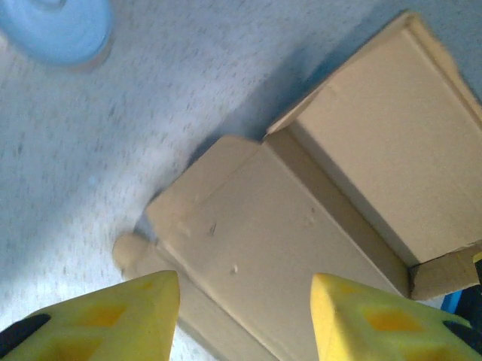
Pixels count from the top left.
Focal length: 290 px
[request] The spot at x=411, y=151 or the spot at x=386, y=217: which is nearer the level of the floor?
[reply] the spot at x=386, y=217
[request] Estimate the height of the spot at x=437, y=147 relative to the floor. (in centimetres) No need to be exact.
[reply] 11 cm
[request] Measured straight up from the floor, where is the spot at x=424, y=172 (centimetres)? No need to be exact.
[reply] 9 cm
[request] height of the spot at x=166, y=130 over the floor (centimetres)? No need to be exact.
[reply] 0 cm
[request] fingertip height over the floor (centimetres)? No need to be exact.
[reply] 24 cm
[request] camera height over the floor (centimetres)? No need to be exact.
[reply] 32 cm
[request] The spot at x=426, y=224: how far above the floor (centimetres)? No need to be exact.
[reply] 9 cm
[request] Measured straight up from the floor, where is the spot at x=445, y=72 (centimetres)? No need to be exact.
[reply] 12 cm
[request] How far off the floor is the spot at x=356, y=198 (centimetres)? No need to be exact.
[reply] 4 cm
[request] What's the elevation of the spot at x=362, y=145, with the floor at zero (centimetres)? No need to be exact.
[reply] 5 cm
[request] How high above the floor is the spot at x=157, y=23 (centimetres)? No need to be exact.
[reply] 0 cm
